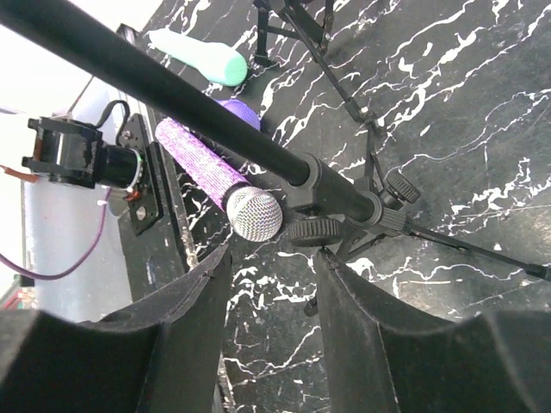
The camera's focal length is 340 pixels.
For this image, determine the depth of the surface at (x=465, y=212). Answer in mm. Somewhere near 243 millimeters.
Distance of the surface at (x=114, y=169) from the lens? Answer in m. I'd estimate 0.474 meters.
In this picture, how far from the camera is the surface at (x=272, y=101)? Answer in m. Somewhere near 0.375 meters.
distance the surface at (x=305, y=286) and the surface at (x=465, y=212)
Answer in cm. It's about 15.0 centimeters.
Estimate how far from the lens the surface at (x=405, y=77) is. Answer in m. I'd say 0.285 meters.
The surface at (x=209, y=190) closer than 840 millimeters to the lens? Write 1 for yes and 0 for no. 1
